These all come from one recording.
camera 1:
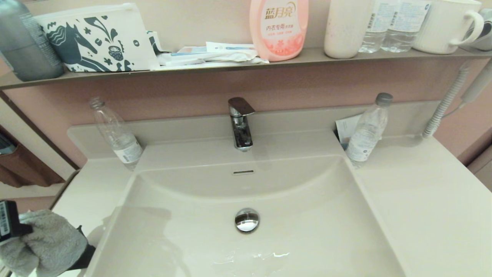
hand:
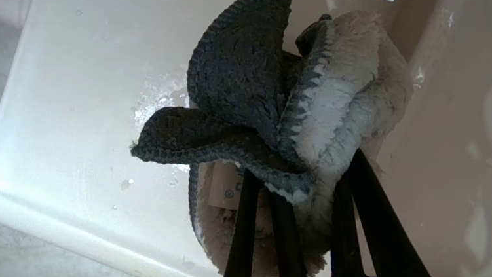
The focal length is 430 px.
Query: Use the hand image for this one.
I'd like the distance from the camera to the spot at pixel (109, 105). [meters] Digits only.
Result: 0.294
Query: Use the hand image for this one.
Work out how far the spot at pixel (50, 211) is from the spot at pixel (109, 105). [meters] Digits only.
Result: 0.087
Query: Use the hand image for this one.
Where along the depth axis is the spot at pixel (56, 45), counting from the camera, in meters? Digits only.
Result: 0.291
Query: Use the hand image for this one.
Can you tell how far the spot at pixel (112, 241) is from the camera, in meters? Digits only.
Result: 0.303
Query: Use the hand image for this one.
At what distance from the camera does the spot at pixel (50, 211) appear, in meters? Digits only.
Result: 0.303
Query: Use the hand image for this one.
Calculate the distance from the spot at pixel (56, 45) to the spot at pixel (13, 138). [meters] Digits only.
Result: 0.070
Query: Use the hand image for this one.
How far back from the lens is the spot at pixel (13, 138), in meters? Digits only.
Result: 0.299
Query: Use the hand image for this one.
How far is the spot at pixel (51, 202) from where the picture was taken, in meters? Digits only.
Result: 0.302
